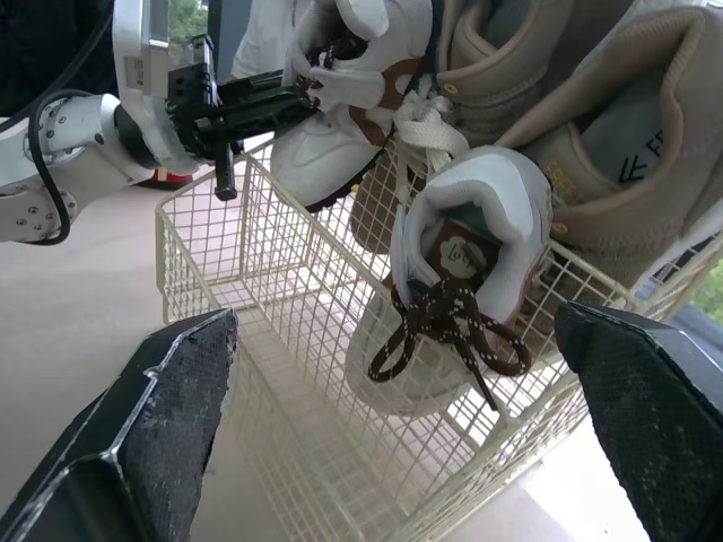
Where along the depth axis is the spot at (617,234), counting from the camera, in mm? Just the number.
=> 188
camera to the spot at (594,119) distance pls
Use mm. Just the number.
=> 195
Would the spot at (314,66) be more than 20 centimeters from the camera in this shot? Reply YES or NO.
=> YES
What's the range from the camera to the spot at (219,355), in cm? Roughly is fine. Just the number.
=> 9
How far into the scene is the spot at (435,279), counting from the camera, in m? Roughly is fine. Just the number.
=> 0.18
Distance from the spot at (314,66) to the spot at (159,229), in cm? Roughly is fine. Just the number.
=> 15
